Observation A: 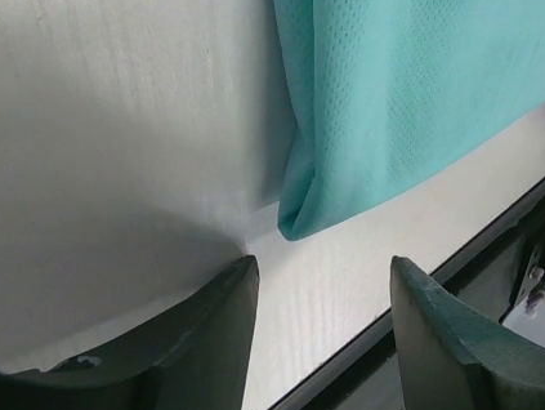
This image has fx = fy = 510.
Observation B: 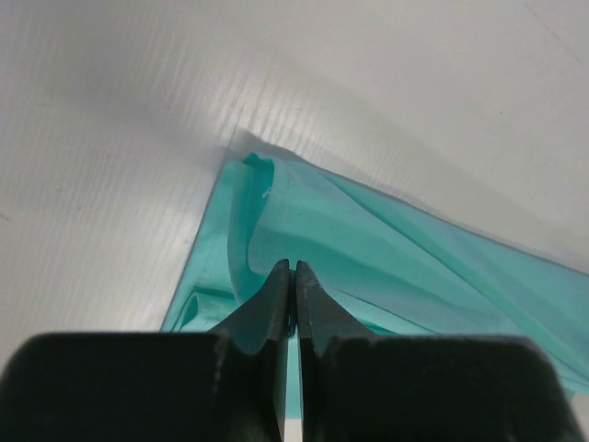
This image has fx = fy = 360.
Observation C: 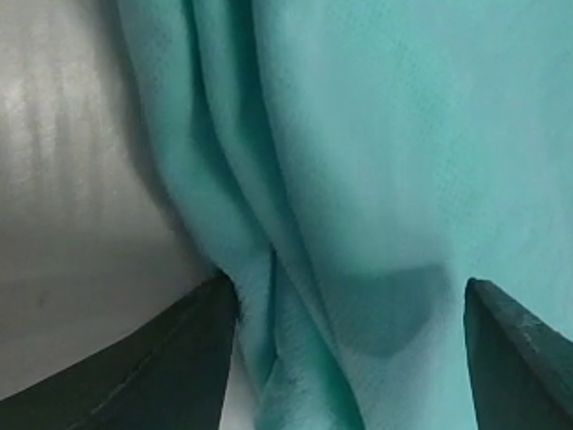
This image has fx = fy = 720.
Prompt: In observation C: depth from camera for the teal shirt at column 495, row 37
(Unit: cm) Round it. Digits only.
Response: 16

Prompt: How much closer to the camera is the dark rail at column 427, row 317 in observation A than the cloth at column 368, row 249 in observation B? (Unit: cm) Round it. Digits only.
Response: 16

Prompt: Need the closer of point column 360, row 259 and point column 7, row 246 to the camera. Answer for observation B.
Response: point column 7, row 246

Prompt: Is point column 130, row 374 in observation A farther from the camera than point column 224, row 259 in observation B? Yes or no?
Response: No

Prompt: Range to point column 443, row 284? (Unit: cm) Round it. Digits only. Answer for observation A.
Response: 29

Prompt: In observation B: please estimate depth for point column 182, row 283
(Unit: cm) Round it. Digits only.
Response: 22

